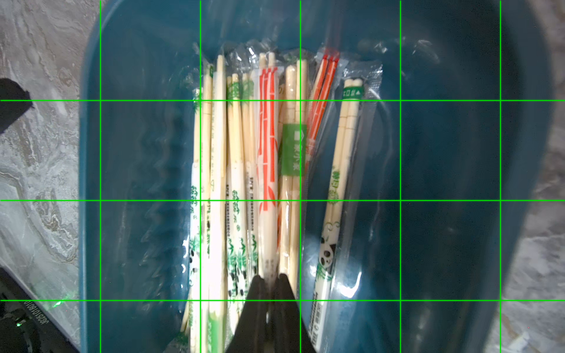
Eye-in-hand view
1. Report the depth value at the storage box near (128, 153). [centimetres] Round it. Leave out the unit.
12
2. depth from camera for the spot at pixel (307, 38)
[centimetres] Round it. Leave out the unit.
10
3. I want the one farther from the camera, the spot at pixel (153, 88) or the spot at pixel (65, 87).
spot at pixel (65, 87)
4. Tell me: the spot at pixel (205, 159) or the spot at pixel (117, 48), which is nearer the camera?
spot at pixel (117, 48)
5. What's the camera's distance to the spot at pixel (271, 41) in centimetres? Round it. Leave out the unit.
11
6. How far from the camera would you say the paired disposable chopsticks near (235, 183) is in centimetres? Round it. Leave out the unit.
11
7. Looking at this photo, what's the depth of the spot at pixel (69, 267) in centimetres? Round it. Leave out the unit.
22
